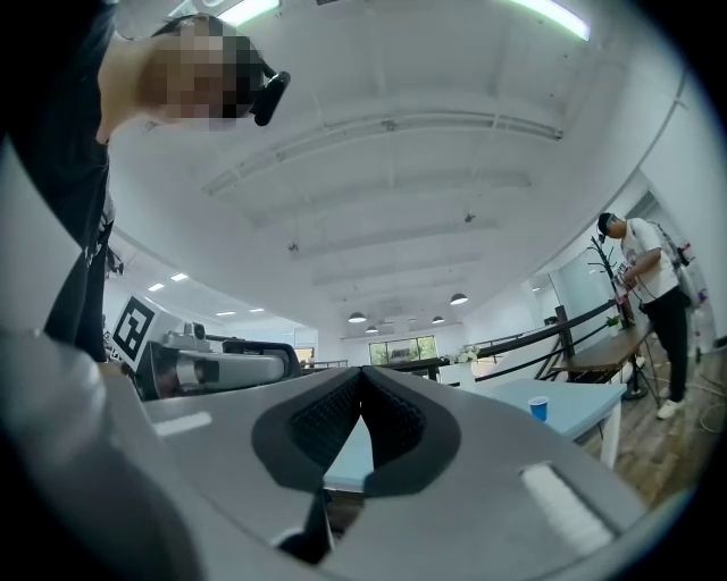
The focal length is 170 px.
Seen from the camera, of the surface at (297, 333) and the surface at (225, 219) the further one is the surface at (297, 333).
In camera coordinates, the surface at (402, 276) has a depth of 5.43 meters.
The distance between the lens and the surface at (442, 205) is 3.18 meters.
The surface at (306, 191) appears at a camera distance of 2.54 meters.
